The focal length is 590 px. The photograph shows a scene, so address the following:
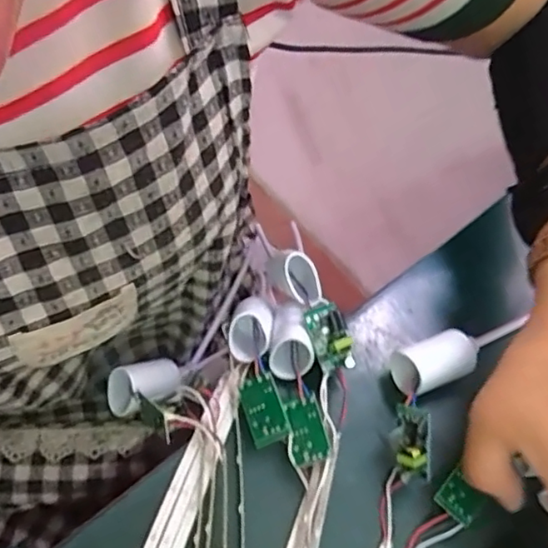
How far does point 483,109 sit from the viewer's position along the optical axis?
2.246 feet

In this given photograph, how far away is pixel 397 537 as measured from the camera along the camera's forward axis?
1.013 feet

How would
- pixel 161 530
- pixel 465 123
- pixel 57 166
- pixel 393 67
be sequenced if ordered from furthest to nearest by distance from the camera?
1. pixel 393 67
2. pixel 465 123
3. pixel 161 530
4. pixel 57 166

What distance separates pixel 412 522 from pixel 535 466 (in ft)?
0.253

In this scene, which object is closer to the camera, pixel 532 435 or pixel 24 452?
pixel 532 435

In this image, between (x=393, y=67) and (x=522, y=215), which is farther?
(x=393, y=67)

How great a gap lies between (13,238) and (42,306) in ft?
0.115

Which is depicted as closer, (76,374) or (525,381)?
(525,381)

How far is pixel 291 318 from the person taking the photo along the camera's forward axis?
349 millimetres

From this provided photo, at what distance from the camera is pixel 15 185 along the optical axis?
0.234m

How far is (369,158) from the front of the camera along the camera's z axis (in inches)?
36.82

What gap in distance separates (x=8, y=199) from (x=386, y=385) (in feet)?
0.759

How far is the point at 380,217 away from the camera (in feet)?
3.180

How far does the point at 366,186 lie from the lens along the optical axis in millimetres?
970

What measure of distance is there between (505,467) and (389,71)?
647 mm

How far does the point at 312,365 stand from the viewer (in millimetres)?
336

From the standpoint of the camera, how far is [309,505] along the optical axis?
30.7 cm

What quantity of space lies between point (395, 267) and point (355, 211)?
0.390ft

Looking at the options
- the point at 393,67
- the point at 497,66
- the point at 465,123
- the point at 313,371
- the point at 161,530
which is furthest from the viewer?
the point at 393,67

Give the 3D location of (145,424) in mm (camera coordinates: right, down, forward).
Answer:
(-89, 104, 405)

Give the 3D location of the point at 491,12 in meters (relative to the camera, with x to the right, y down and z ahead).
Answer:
(0.127, -0.153, 0.343)

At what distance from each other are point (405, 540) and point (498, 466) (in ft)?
0.217

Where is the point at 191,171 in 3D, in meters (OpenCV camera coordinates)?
(-0.038, -0.047, 0.269)
